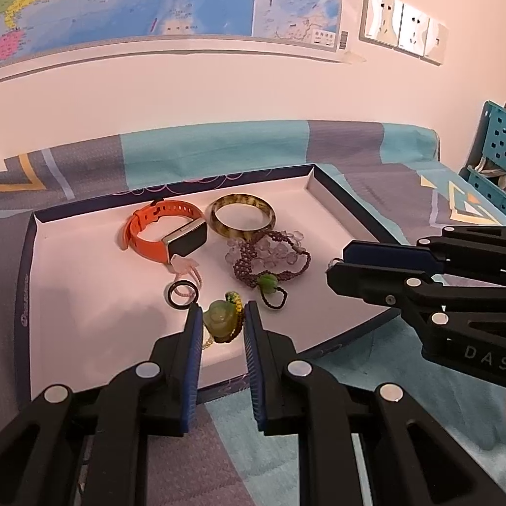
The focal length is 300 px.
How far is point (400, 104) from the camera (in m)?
0.450
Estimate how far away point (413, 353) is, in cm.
18.4
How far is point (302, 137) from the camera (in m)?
0.399
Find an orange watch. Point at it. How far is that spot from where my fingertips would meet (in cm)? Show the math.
Where the fingertips would meet: pixel (220, 313), depth ~ 13.1 cm
Orange watch: pixel (181, 242), depth ~ 23.5 cm
Forward = object depth - fingertip depth = 23.5 - 13.1 = 10.4 cm
Right of the fingertips ~ -3.0 cm
Down from the fingertips ~ -2.9 cm
Straight-line distance = sqrt(forward**2 + right**2 + down**2) = sqrt(10.4**2 + (-3.0)**2 + (-2.9)**2) = 11.2 cm
